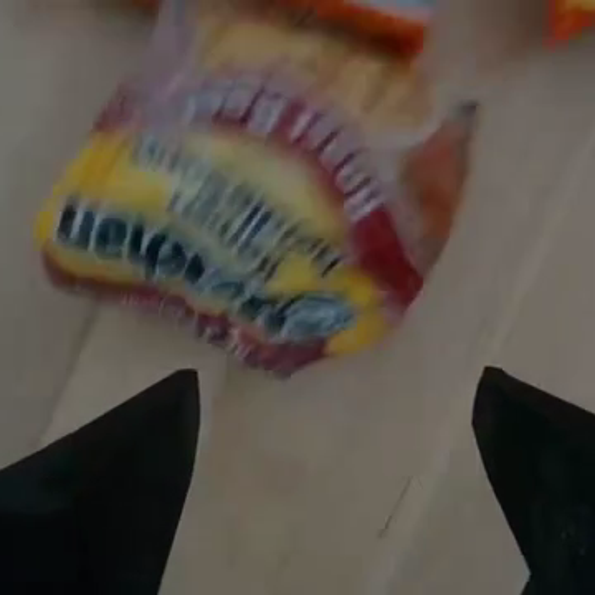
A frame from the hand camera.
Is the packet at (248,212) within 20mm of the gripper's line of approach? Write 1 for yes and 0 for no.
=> 0
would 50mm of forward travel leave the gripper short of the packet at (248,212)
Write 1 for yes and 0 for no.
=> 0
